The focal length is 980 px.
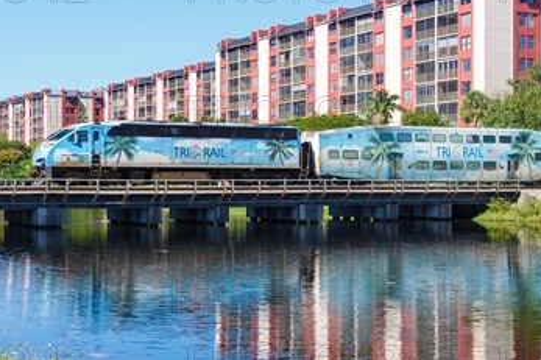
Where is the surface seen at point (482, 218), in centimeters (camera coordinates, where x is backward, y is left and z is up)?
(-7359, -1602, -296)

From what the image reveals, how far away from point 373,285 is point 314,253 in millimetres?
13605

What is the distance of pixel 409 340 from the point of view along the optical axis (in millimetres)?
26533

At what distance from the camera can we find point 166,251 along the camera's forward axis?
171 feet

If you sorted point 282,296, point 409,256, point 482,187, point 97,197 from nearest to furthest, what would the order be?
point 282,296, point 409,256, point 97,197, point 482,187

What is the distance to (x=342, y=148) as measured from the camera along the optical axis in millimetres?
72023

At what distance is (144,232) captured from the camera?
6542cm

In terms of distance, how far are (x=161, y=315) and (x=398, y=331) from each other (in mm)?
7627

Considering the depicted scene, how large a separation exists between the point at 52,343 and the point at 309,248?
29140 mm

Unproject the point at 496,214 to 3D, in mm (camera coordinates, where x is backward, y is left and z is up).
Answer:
(-72522, -16855, -2576)

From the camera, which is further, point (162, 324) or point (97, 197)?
point (97, 197)

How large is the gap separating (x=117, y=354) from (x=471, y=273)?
20603 mm

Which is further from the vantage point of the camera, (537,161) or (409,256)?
(537,161)

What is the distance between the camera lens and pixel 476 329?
91.5 feet

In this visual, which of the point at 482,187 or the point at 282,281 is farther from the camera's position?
the point at 482,187

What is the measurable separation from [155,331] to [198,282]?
10723 millimetres

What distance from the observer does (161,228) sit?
70203 mm

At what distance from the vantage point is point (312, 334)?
1088 inches

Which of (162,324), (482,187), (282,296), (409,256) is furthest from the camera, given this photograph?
(482,187)

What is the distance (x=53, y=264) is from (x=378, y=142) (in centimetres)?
3286

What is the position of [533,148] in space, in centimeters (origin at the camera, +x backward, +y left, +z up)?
(-7668, -2086, 245)

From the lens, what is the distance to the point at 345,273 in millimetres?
42279

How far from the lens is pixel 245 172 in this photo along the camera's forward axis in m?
69.9
